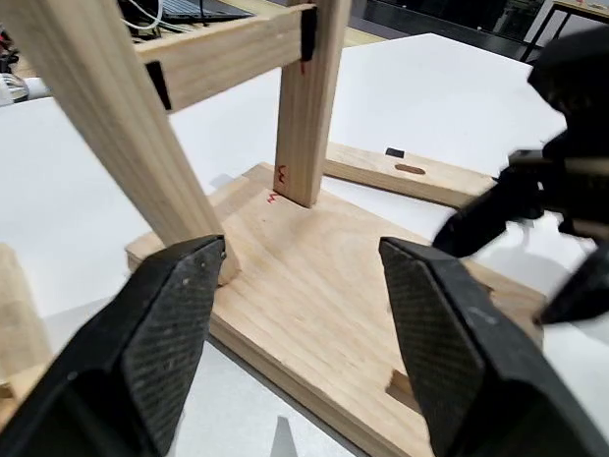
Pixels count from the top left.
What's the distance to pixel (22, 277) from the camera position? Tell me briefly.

6.7 inches.

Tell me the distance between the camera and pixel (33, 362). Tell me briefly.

Close to 5.4 inches.

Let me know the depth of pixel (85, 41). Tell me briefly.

Depth: 2.9 inches.

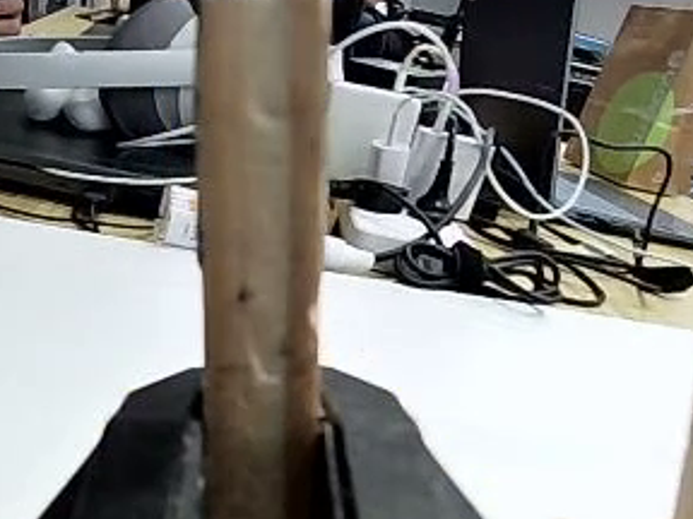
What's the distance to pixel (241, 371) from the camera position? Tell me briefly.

2.9 inches.

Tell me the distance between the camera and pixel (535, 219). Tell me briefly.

Close to 28.8 inches.

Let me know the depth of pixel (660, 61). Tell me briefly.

Depth: 49.7 inches.

